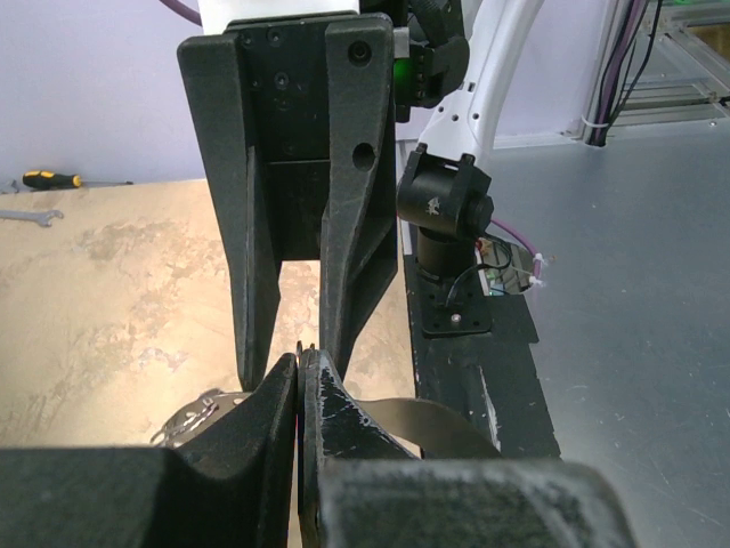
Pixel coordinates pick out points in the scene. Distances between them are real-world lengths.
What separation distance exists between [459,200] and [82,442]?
1.363 feet

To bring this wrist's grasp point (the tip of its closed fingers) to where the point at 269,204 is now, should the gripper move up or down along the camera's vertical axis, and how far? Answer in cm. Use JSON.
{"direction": "up", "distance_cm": 5.2}

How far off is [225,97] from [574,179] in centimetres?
61.6

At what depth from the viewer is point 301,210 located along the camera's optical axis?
0.200 metres

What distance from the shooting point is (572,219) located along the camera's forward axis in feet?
2.041

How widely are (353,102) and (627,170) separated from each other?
0.647 meters

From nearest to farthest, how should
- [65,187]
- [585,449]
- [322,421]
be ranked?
[322,421], [585,449], [65,187]

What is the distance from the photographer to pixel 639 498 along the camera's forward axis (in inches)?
14.95

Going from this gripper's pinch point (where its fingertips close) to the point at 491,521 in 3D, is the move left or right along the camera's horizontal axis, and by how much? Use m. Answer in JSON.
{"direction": "right", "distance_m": 0.026}

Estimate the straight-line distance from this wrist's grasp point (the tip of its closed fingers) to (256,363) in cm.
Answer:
2.3

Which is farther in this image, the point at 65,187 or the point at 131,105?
the point at 65,187

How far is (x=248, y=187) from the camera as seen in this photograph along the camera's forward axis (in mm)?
168

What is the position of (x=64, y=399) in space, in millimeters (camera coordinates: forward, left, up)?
(475, 306, -127)

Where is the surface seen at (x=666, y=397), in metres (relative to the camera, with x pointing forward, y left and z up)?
(0.439, -0.261, -0.108)

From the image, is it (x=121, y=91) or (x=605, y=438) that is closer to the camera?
(x=605, y=438)

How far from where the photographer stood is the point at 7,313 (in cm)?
56.9

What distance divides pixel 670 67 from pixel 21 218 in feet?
3.697

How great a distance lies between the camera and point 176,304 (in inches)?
22.18

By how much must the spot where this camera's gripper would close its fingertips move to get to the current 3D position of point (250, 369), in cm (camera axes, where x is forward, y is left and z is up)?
(1.1, 2.0, -0.6)

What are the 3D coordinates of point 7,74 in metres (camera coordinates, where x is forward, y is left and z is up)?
(0.693, 0.535, 0.298)

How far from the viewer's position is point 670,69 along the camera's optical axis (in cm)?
91.0

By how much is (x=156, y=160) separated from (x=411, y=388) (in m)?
0.591

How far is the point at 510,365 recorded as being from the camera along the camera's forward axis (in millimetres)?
472

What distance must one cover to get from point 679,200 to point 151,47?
73.1cm

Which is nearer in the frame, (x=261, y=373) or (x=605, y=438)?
(x=261, y=373)

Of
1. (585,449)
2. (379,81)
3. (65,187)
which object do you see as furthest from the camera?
(65,187)

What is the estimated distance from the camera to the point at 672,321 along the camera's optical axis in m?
0.499
